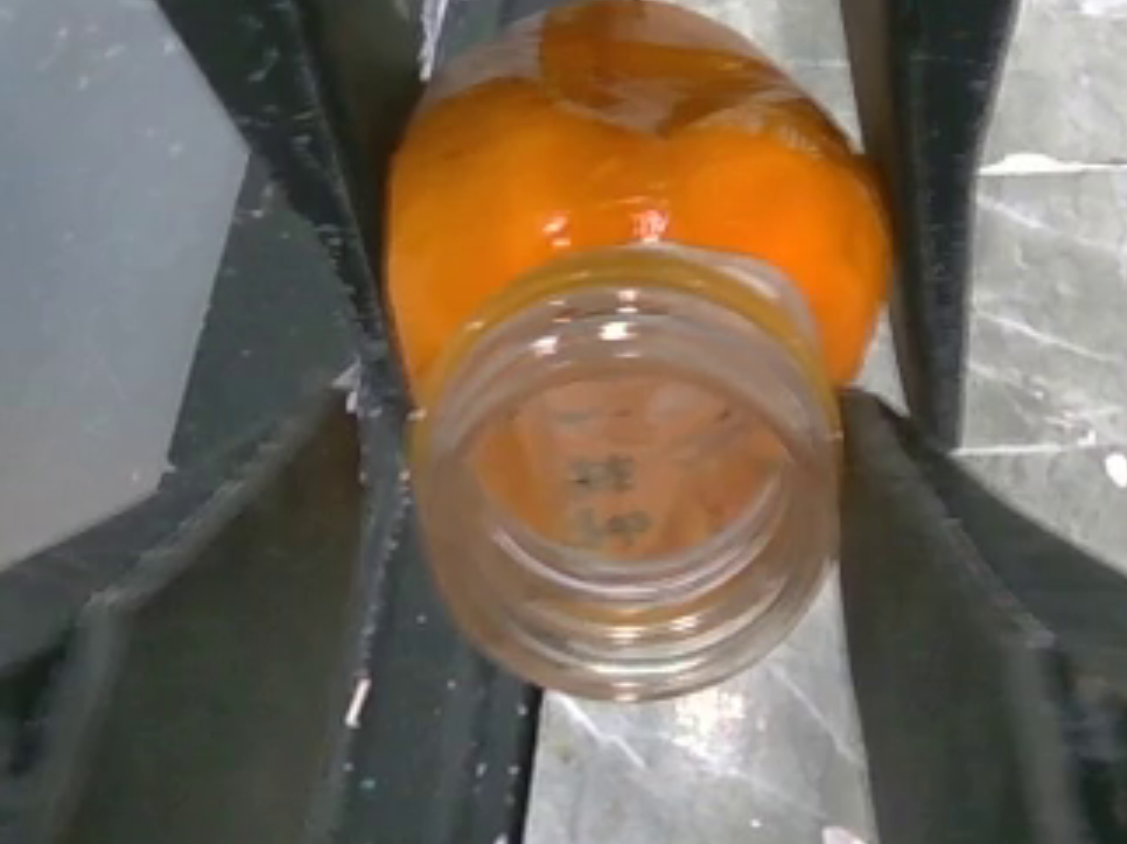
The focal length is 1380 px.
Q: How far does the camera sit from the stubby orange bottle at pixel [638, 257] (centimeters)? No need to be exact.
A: Estimated at 13 cm.
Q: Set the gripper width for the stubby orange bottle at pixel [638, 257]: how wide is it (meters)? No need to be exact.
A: My estimate is 0.05 m.
